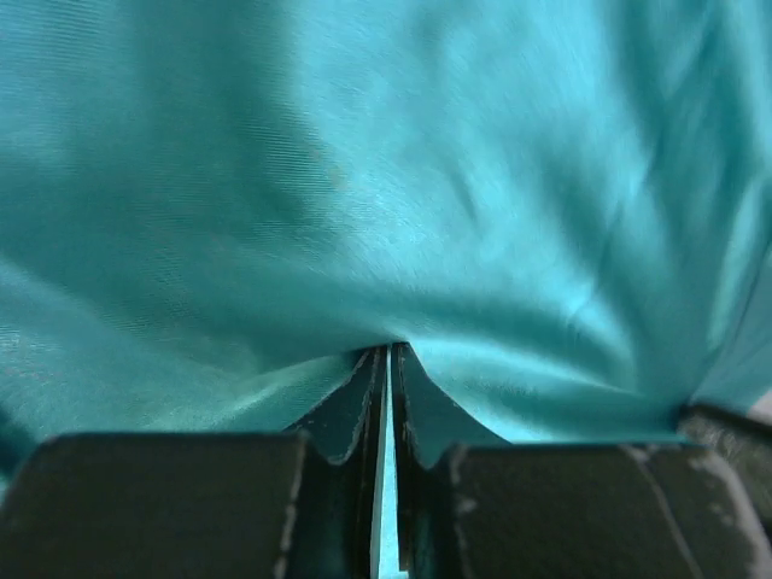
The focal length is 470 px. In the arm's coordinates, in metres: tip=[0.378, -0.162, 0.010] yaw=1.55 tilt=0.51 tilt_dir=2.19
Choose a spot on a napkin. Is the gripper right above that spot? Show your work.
Napkin: pixel (422, 181)
Going straight down, the gripper lands at: (385, 347)
Gap right in the image ≈ 0.012 m
Gap up in the image ≈ 0.053 m
Image right, in the arm's axes = (cos(yaw), sin(yaw)) = (cos(1.55), sin(1.55)) = (0.021, 1.000)
Image up, in the arm's axes = (-sin(yaw), cos(yaw)) = (-1.000, 0.021)
Move = gap right × image right + gap up × image up = 0.012 × (0.021, 1.000) + 0.053 × (-1.000, 0.021) = (-0.053, 0.013) m
Goal = tip + move = (0.378, -0.162) + (-0.053, 0.013) = (0.325, -0.149) m
Distance to move = √((-0.053)² + 0.013²) = 0.055 m
Lined up (within 0.02 m)? 0.055 ≥ 0.02, so no
